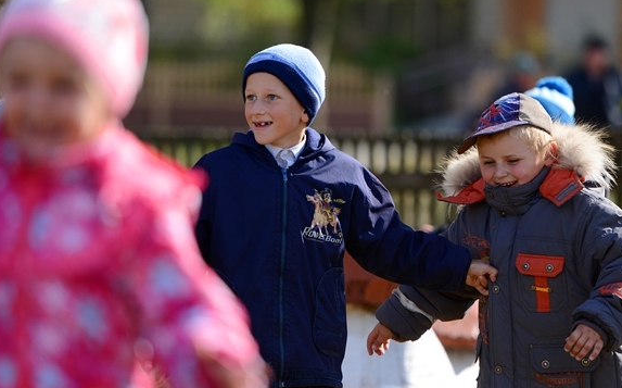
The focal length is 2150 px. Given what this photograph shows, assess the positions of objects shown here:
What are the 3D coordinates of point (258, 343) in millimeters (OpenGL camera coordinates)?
(-159, -457, -6547)

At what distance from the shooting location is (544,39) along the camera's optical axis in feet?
169

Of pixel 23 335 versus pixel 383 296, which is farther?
pixel 383 296

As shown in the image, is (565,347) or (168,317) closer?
(168,317)

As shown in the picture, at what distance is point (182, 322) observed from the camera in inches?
148

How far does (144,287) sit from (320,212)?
2988mm

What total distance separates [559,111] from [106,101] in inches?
211

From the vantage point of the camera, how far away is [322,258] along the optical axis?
6.77 meters

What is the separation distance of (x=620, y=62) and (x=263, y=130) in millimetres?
44786

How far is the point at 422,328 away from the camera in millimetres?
7358

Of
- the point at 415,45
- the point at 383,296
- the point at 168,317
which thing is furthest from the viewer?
the point at 415,45

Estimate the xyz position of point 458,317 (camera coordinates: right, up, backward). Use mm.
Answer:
(526, -441, -7651)

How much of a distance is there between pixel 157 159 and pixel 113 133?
4.3 inches

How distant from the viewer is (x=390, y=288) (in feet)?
29.1

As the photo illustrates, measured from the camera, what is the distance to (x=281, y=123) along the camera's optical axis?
696 cm

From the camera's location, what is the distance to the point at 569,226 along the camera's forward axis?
682cm

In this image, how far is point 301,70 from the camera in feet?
23.1

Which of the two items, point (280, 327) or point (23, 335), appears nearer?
point (23, 335)

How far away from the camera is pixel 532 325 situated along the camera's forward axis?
6.79 meters

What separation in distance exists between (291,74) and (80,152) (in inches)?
122

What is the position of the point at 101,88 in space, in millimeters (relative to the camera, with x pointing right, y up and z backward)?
(-383, 193, -3929)

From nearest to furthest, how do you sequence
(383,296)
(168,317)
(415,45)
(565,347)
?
(168,317), (565,347), (383,296), (415,45)

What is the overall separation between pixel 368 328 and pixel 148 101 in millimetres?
45041
